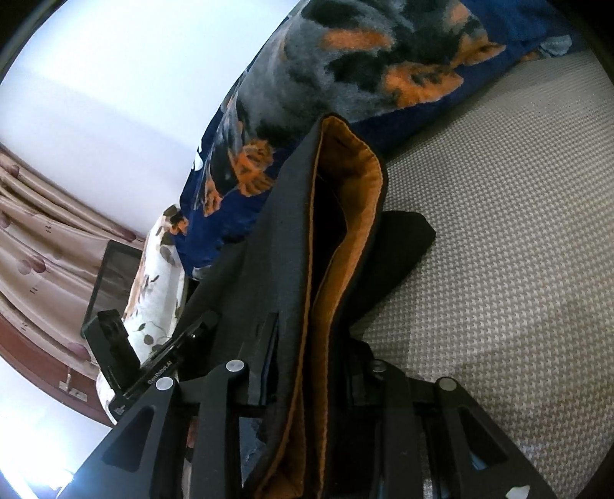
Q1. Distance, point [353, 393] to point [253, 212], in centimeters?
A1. About 23.5 cm.

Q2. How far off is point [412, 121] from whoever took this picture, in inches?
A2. About 5.3 in.

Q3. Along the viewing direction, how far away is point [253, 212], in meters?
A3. About 0.266 m.

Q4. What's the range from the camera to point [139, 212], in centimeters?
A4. About 69.0 cm.

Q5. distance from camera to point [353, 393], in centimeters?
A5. About 6.7 cm.

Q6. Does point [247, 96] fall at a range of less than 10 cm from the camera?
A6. No.

